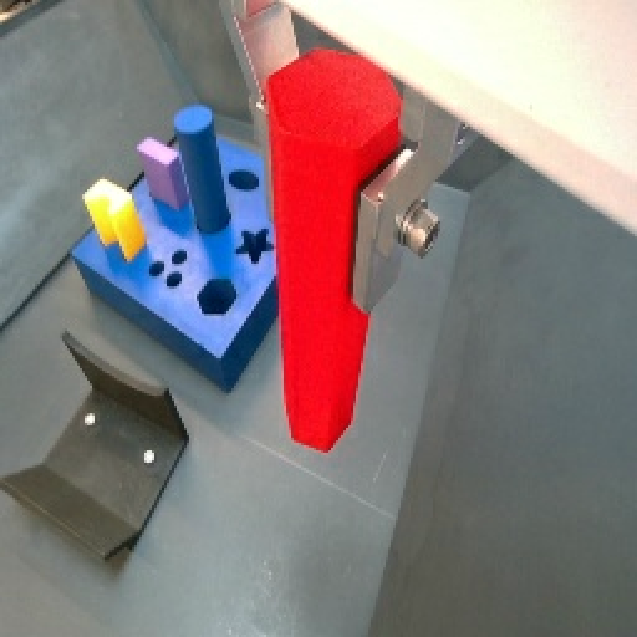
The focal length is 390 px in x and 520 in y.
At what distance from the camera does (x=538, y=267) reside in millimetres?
374

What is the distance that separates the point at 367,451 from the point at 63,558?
0.926 feet

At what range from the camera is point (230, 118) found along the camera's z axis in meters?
0.68

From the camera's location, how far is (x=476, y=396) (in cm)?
34.8

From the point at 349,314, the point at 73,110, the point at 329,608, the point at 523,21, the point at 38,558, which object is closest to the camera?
the point at 523,21

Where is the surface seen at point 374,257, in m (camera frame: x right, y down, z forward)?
(0.020, -0.014, 0.122)

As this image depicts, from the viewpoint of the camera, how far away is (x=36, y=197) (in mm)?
502

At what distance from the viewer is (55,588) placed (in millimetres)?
326

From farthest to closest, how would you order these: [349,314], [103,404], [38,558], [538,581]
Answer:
[103,404] → [38,558] → [538,581] → [349,314]

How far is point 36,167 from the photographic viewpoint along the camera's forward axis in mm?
508

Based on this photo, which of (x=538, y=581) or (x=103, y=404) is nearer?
(x=538, y=581)

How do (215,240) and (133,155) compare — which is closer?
(215,240)

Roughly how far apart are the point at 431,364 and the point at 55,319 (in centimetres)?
44.6

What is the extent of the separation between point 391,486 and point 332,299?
263mm

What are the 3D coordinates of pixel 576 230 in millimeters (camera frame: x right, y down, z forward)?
(249, -62, 362)

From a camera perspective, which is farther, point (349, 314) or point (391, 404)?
point (391, 404)

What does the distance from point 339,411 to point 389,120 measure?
112 mm

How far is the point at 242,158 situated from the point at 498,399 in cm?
39.4

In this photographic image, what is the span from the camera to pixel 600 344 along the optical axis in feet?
0.93

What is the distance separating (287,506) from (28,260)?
403 mm

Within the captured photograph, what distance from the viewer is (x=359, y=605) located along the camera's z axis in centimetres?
31.7

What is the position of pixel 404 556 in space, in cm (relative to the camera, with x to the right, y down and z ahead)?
(7.5, 14.5, 31.3)

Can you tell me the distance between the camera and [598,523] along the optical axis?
0.22 meters
